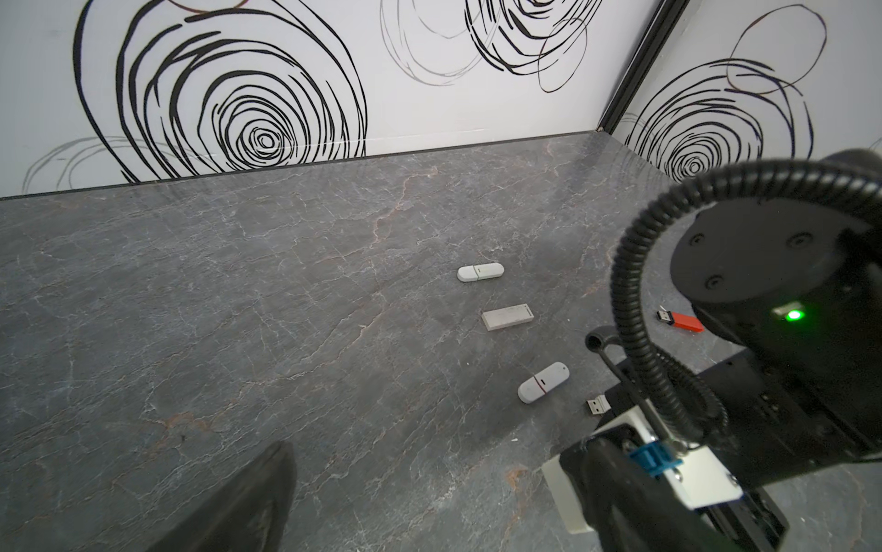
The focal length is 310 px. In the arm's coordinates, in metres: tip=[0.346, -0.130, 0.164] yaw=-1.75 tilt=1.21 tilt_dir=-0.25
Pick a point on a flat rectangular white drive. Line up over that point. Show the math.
Flat rectangular white drive: at (506, 317)
Spot straight below the gripper: (395, 522)
Error right in the image ≈ 0.103 m
Error up in the image ≈ 0.166 m
Image right, in the arm's axes = (cos(yaw), sin(yaw)) = (cos(-1.75), sin(-1.75)) = (-0.178, -0.984)
Image up, in the arm's axes = (-sin(yaw), cos(yaw)) = (0.984, -0.178)
Move = error right × image right + error up × image up = 0.103 × (-0.178, -0.984) + 0.166 × (0.984, -0.178) = (0.145, -0.131) m
Goal = tip + move = (0.346, -0.130) + (0.145, -0.131) = (0.491, -0.261) m
Distance to move = √(0.145² + (-0.131)²) = 0.195 m
Lined up to begin with (within 0.02 m)? 0.195 ≥ 0.02, so no
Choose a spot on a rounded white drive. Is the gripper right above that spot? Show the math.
Rounded white drive: at (481, 273)
Spot straight below the gripper: (395, 522)
Error right in the image ≈ 0.080 m
Error up in the image ≈ 0.222 m
Image right, in the arm's axes = (cos(yaw), sin(yaw)) = (cos(-1.75), sin(-1.75)) = (-0.178, -0.984)
Image up, in the arm's axes = (-sin(yaw), cos(yaw)) = (0.984, -0.178)
Move = error right × image right + error up × image up = 0.080 × (-0.178, -0.984) + 0.222 × (0.984, -0.178) = (0.204, -0.118) m
Goal = tip + move = (0.346, -0.130) + (0.204, -0.118) = (0.550, -0.248) m
Distance to move = √(0.204² + (-0.118)²) = 0.236 m
Lined up (within 0.02 m)? 0.236 ≥ 0.02, so no
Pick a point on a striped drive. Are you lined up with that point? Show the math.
Striped drive: at (543, 382)
Spot straight below the gripper: (395, 522)
Error right in the image ≈ 0.129 m
Error up in the image ≈ 0.101 m
Image right, in the arm's axes = (cos(yaw), sin(yaw)) = (cos(-1.75), sin(-1.75)) = (-0.178, -0.984)
Image up, in the arm's axes = (-sin(yaw), cos(yaw)) = (0.984, -0.178)
Move = error right × image right + error up × image up = 0.129 × (-0.178, -0.984) + 0.101 × (0.984, -0.178) = (0.076, -0.145) m
Goal = tip + move = (0.346, -0.130) + (0.076, -0.145) = (0.422, -0.275) m
Distance to move = √(0.076² + (-0.145)²) = 0.164 m
Lined up (within 0.02 m)? 0.164 ≥ 0.02, so no
